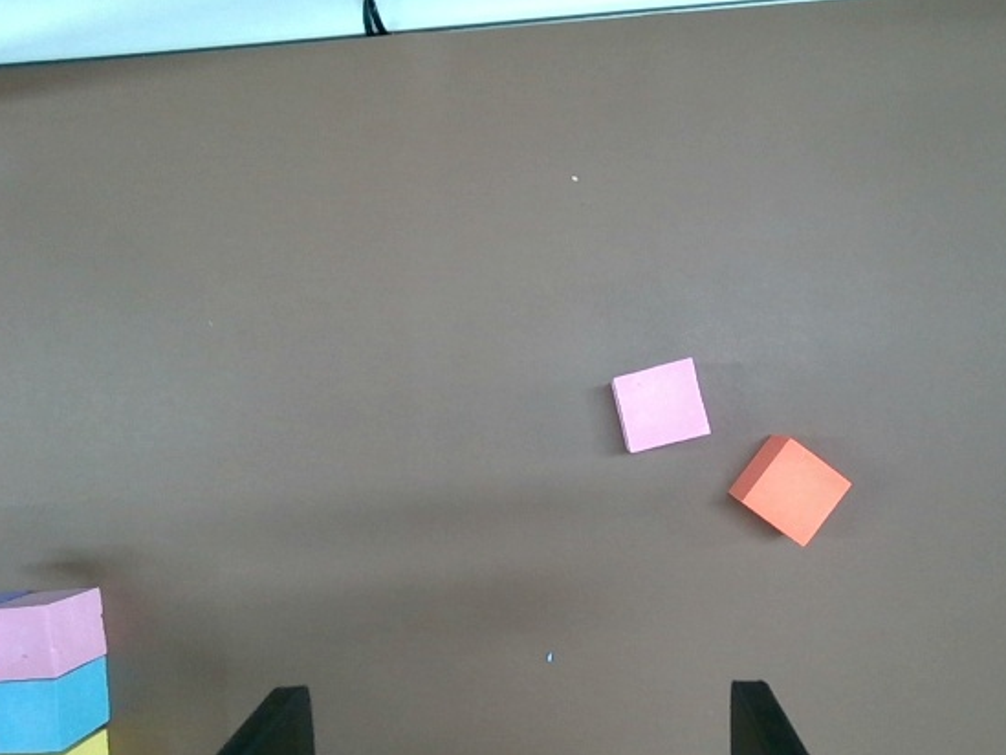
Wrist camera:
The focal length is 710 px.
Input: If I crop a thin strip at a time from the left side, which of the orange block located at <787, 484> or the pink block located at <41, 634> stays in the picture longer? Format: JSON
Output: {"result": "the orange block"}
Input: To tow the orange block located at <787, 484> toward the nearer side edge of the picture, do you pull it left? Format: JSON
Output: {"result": "no"}
